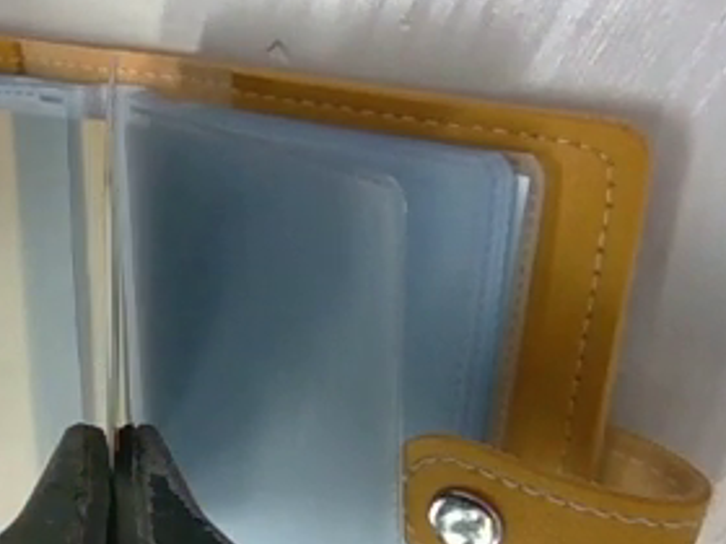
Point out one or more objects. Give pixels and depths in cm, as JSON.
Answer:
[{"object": "snap", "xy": [548, 537], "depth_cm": 14.4}]

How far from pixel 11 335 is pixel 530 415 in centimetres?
9.2

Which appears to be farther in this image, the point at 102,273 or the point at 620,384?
the point at 102,273

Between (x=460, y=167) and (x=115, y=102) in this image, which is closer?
(x=460, y=167)

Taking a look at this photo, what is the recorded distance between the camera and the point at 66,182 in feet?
0.580

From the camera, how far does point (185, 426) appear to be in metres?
0.180

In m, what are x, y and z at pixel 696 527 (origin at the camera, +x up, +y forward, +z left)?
(-0.031, 0.143, -0.039)

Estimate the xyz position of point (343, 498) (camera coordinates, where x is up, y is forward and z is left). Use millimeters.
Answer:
(-35, 172, 3)

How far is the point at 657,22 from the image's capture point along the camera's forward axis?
14.2 centimetres

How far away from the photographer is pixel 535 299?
153 millimetres

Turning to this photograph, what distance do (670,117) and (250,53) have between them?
0.058m

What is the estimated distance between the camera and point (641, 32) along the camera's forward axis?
0.143 metres

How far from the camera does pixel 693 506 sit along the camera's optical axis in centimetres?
14.3

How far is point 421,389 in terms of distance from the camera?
16.0 cm

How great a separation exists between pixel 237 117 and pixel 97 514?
7.2 cm

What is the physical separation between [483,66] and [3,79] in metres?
0.077

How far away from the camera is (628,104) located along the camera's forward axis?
147 mm
